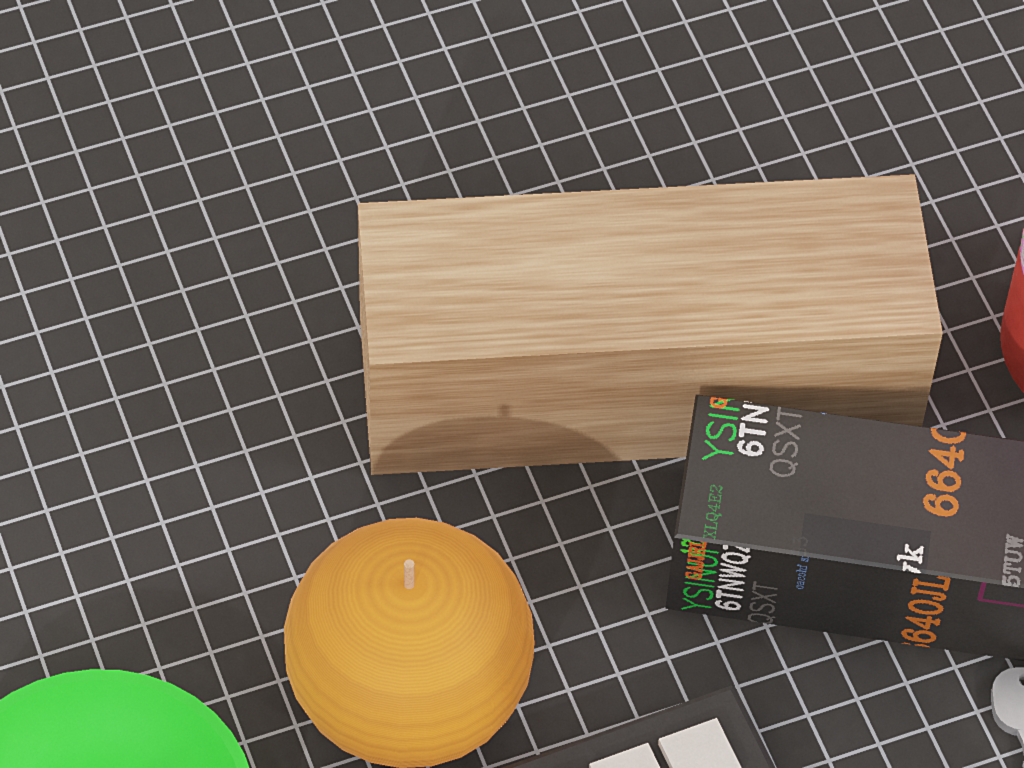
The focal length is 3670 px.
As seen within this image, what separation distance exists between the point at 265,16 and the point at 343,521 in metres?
0.173

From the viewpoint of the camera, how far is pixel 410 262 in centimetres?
95.8

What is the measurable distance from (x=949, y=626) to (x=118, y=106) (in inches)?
11.25

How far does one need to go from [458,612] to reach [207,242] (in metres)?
0.175

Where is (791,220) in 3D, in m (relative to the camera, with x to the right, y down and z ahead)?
(0.074, -0.043, 0.969)

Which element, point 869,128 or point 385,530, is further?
point 869,128

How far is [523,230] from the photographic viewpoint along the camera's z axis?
965 mm

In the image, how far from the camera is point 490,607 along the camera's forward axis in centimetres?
90.4

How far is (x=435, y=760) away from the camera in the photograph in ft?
2.997

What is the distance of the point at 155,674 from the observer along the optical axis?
0.951m

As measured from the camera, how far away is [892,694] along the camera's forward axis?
0.953m

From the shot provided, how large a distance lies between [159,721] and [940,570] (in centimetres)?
20.2

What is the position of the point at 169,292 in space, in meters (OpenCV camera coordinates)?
(-0.095, -0.025, 1.016)

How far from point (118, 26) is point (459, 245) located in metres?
0.161

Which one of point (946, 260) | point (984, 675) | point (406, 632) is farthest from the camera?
point (946, 260)

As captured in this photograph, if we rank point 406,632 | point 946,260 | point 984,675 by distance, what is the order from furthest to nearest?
point 946,260
point 984,675
point 406,632

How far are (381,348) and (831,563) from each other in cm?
12.8

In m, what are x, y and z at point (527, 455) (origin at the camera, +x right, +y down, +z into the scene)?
(0.004, 0.019, 0.984)

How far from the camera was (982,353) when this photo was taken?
1012mm

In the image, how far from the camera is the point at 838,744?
94.5 cm

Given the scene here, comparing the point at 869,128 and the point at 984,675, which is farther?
the point at 869,128

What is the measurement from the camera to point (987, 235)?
103.4 centimetres
